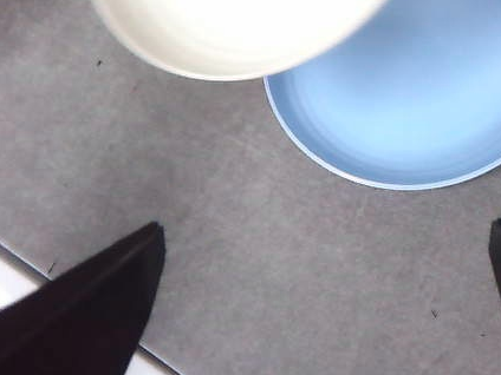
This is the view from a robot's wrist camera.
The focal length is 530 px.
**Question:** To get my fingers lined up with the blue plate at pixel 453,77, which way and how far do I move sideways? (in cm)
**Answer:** My estimate is 8.2 cm right.

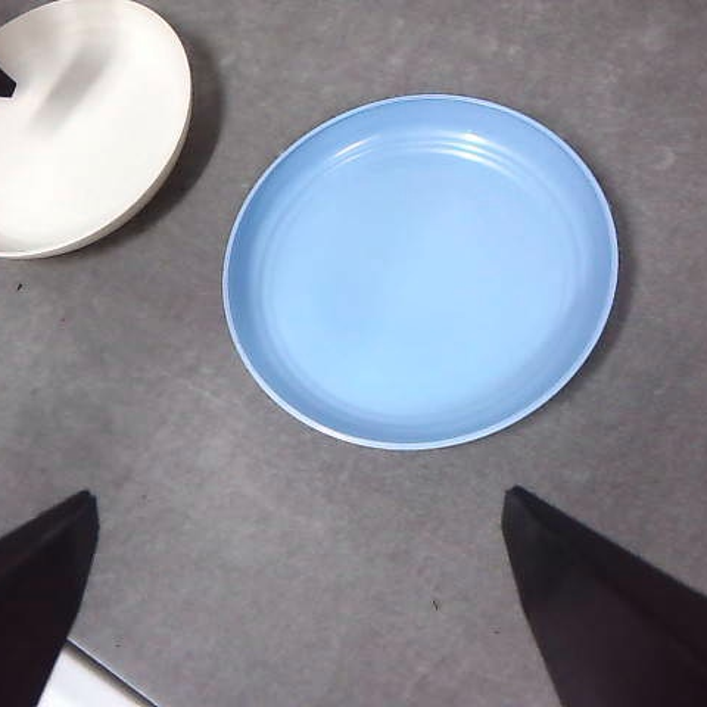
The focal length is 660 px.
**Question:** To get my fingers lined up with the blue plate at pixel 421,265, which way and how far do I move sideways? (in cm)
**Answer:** My estimate is 6.6 cm right.

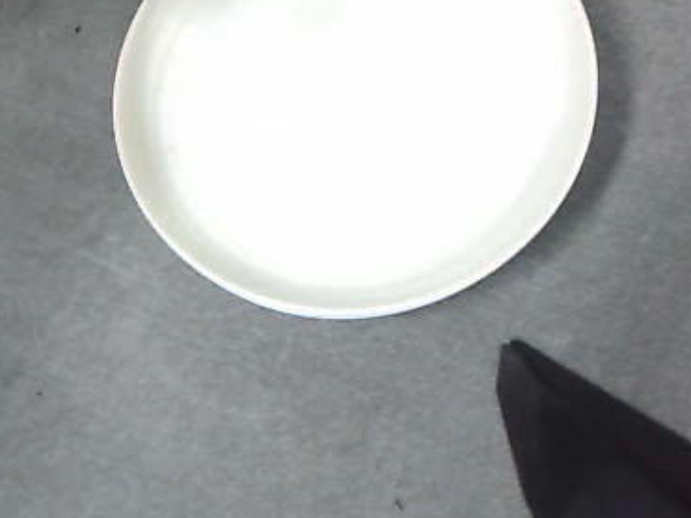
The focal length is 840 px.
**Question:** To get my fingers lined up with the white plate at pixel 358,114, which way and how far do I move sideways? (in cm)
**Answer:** My estimate is 5.4 cm right.

